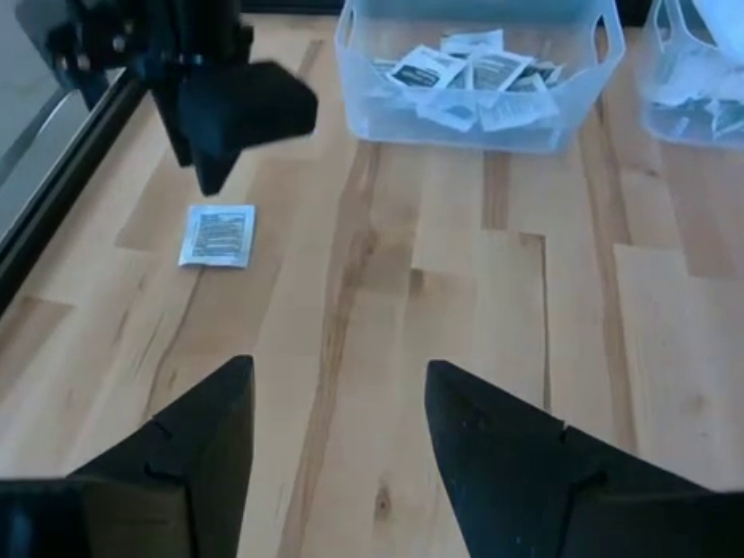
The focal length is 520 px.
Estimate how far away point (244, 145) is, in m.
0.241
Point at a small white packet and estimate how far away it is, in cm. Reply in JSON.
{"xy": [221, 223], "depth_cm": 38.7}
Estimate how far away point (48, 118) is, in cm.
193.8
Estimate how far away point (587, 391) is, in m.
0.291
